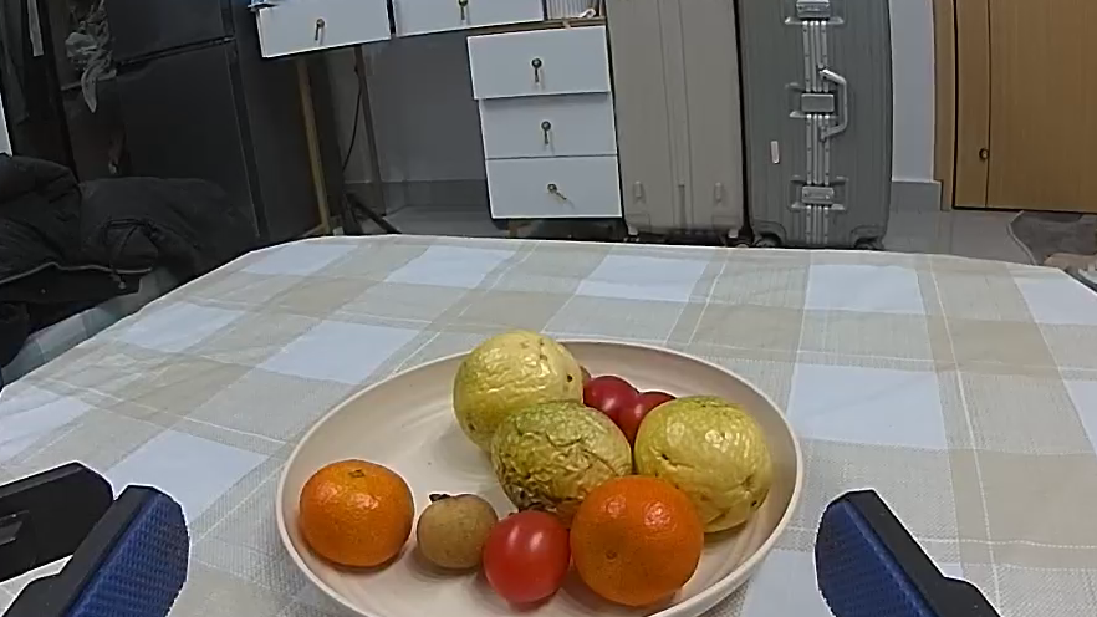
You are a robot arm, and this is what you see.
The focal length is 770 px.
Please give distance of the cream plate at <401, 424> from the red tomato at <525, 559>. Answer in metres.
0.130 m
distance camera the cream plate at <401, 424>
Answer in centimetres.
36.0 cm
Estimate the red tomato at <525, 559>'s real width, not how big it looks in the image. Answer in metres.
0.030 m
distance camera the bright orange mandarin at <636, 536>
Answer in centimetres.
23.4 cm
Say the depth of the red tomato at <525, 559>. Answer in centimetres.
24.5 cm
